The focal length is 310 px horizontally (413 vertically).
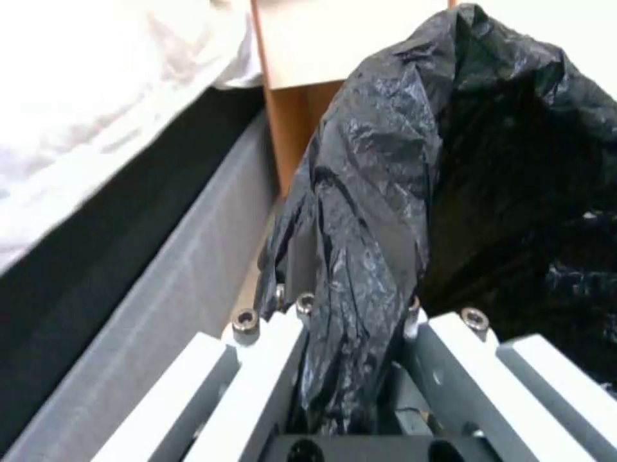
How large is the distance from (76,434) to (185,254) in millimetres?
229

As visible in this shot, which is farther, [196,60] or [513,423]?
[196,60]

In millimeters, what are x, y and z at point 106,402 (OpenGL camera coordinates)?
(-240, -156, -371)

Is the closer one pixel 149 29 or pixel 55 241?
pixel 55 241

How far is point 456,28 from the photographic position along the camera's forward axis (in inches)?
5.35

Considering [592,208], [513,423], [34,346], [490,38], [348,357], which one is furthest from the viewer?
[34,346]

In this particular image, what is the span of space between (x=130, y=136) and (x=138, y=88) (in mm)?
48

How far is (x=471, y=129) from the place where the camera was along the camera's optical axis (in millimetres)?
158

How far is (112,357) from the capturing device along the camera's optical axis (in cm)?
38.6

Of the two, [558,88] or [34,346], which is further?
[34,346]

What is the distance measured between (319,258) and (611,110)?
0.161 meters

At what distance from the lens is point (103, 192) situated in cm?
40.1

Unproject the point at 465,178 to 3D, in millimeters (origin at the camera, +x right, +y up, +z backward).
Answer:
(90, 22, -177)

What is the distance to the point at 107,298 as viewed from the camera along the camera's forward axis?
1.368 ft

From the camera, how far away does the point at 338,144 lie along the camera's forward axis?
113 millimetres

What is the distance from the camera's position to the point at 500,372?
0.231 ft

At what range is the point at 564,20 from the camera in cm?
78.3

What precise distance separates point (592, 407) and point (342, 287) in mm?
57

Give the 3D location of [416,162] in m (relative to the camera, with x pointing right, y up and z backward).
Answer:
(0.038, 0.017, -0.108)

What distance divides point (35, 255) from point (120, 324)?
125 millimetres

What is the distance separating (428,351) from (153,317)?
441mm

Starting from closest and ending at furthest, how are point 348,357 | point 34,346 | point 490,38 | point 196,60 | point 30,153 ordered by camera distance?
point 348,357 < point 490,38 < point 30,153 < point 34,346 < point 196,60

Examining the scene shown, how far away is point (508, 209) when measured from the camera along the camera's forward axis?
7.36 inches
